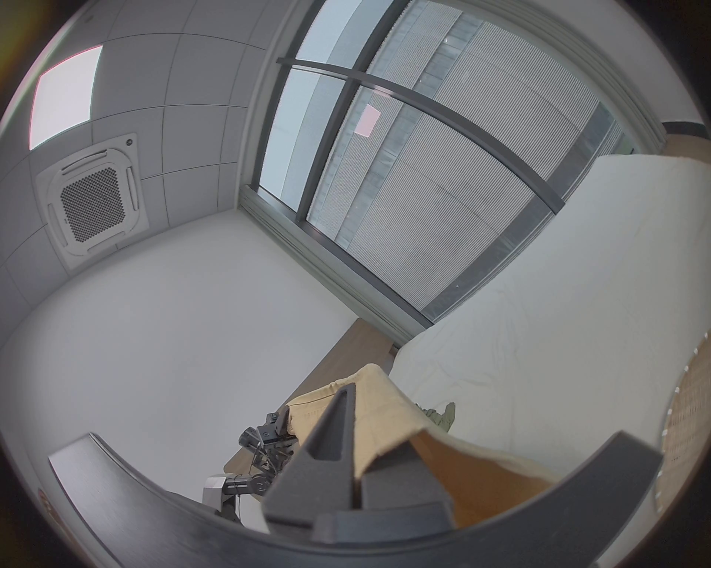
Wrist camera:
Query: is the spot at pixel column 409, row 240 further away than 3 m from cam
(Y/N)
Result: N
Query: Can you tell if the spot at pixel column 512, row 185 is closer to the camera than the spot at pixel column 514, row 321? (Y/N)
Result: N
Query: Estimate the camera's range to the spot at pixel column 500, row 395.
Result: 0.45 m
Query: Check whether the distance from the camera to the spot at pixel column 383, row 275 is below 0.88 m. (Y/N)
Result: N
Query: The spot at pixel column 279, row 266 — depth?
Result: 1.83 m
